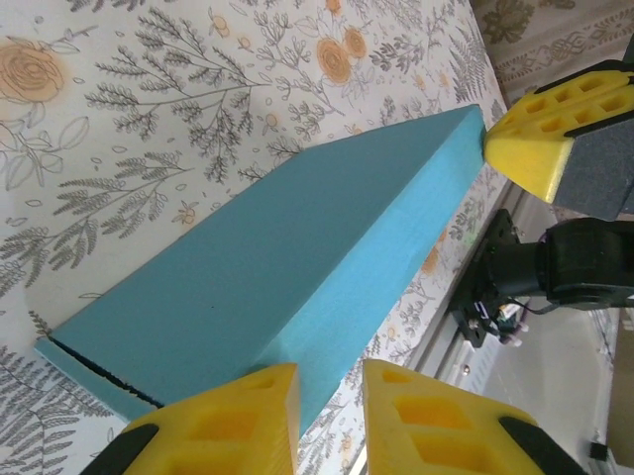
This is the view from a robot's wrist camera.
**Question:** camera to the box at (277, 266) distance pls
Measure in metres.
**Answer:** about 0.130 metres

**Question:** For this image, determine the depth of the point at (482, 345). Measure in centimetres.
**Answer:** about 45.0 centimetres

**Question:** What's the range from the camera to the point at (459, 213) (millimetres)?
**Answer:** about 448 millimetres

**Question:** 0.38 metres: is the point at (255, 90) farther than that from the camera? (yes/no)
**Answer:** no

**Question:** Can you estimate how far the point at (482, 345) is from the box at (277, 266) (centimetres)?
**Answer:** about 39.8 centimetres

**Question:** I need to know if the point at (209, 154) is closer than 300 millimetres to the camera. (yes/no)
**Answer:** yes

